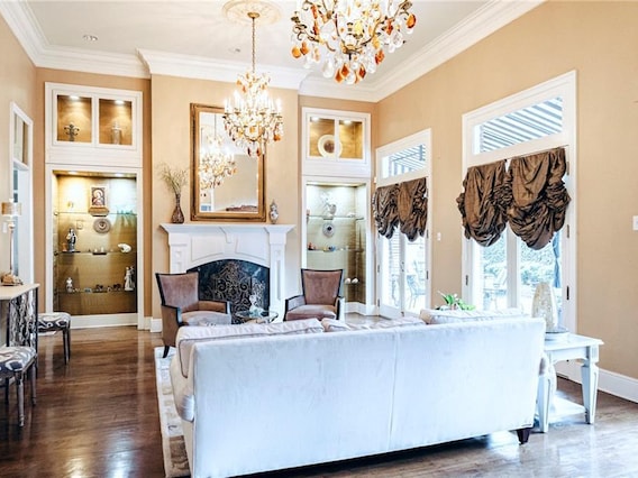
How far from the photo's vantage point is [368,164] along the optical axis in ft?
26.4

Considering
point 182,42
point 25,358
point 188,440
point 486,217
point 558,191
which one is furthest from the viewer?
point 182,42

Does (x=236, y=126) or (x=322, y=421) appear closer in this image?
(x=322, y=421)

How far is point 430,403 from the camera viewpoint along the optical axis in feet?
8.99

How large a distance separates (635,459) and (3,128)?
6352 mm

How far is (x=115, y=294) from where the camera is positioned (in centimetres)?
731

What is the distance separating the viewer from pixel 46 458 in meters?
2.79

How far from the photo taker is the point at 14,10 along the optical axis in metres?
4.98

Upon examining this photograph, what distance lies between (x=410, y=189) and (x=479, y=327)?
14.1 ft

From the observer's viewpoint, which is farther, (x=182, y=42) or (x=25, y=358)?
(x=182, y=42)

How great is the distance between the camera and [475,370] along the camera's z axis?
2.82 meters

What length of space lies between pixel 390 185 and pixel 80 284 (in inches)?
208

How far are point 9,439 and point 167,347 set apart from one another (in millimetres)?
2160

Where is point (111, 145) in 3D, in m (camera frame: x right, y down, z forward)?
(-3.15, -1.43, 6.80)

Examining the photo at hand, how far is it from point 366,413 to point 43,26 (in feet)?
20.2

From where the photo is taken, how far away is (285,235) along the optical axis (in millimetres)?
7304

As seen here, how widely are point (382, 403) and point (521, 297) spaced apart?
299cm

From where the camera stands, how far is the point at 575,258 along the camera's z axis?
168 inches

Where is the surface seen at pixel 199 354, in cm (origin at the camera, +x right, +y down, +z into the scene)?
(-60, 58, 224)

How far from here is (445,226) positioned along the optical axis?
20.3 feet

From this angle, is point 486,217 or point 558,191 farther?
point 486,217

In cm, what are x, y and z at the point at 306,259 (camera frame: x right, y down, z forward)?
(-23, 37, 791)

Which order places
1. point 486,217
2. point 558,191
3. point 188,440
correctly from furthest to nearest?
point 486,217 > point 558,191 > point 188,440
